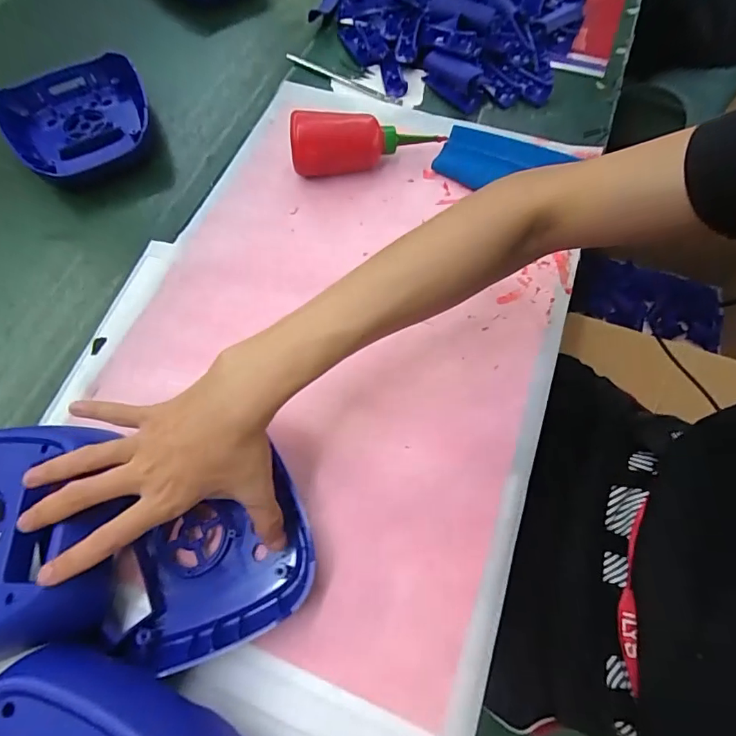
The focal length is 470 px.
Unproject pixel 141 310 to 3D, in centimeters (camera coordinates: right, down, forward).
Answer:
(-22.3, -5.9, 45.9)

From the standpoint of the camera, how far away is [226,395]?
0.927ft

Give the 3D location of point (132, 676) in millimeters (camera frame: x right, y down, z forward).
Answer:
(-149, 192, 311)

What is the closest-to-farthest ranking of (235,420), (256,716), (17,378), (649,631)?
(235,420)
(256,716)
(649,631)
(17,378)

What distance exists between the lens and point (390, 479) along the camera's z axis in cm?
39.0

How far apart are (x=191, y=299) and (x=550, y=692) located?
0.52 meters

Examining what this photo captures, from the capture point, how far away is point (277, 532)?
0.34 meters

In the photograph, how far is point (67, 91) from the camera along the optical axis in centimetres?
58.1

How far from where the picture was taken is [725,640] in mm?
369

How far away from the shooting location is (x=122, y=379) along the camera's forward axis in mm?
429

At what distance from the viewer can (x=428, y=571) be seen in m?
0.37

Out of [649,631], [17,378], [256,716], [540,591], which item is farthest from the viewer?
[540,591]

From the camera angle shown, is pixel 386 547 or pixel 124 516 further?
pixel 386 547

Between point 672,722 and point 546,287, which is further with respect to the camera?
point 546,287

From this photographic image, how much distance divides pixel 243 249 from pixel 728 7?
1.27m

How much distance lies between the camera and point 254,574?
363mm

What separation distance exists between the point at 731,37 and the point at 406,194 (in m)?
1.12

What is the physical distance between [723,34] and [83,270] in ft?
4.65

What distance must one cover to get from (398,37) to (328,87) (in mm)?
112

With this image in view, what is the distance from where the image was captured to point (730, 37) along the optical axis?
104.3 cm

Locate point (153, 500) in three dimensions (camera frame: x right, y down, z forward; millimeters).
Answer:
(-136, 82, 303)

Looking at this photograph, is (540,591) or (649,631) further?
(540,591)

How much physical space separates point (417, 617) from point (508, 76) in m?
0.61
